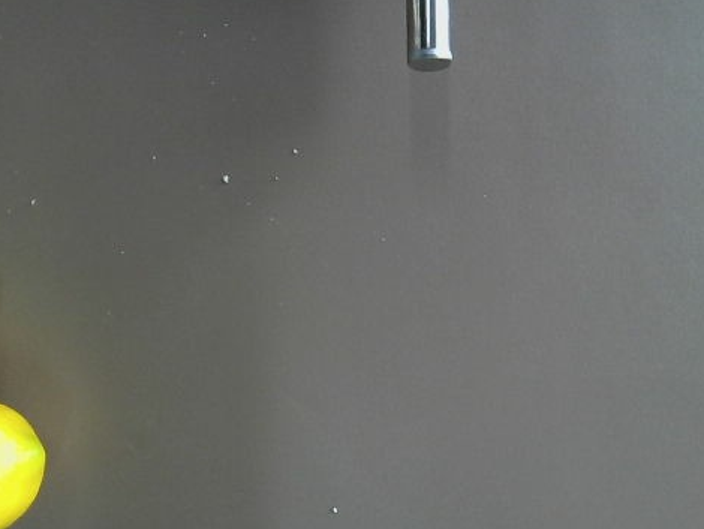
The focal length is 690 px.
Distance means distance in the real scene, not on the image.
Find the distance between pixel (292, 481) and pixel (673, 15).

298 mm.

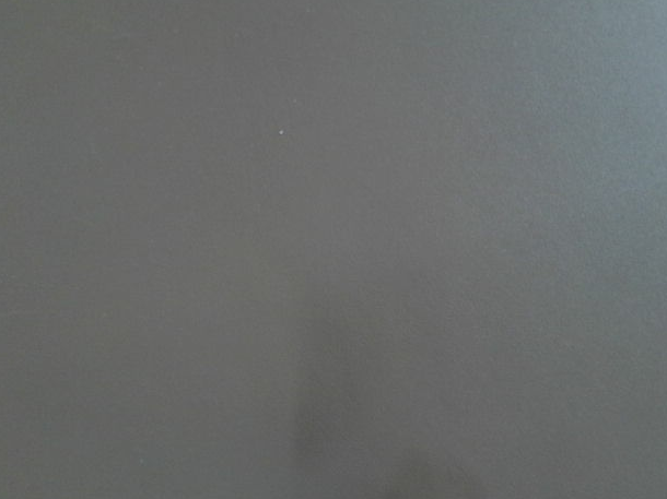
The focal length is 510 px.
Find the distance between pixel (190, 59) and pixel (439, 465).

178 mm.

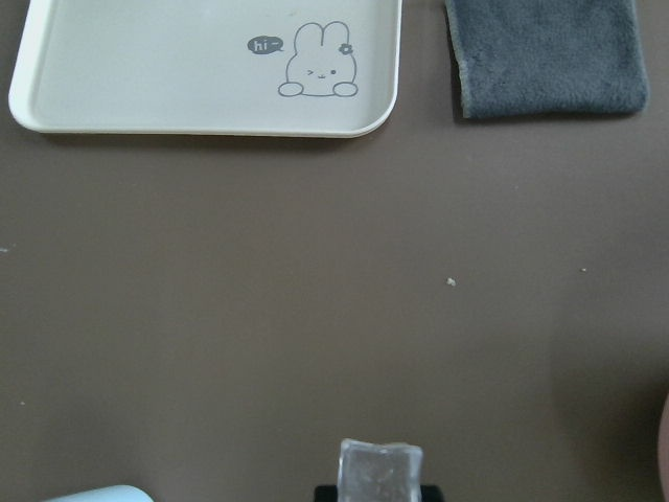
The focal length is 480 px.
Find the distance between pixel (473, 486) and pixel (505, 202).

181 mm.

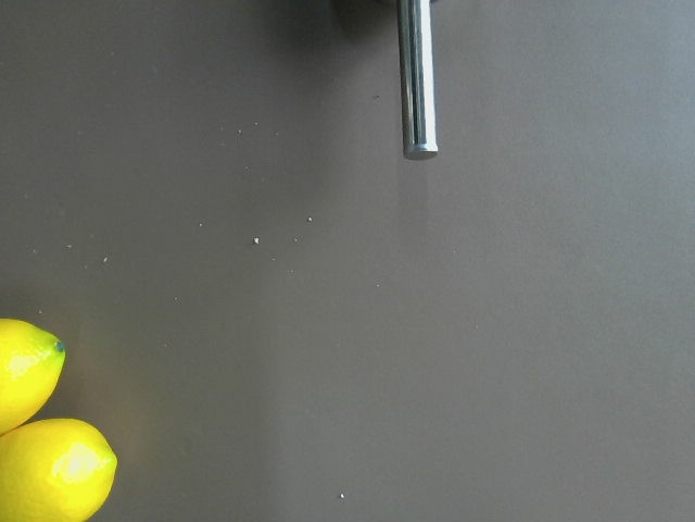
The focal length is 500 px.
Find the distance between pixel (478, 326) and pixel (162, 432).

218 mm.

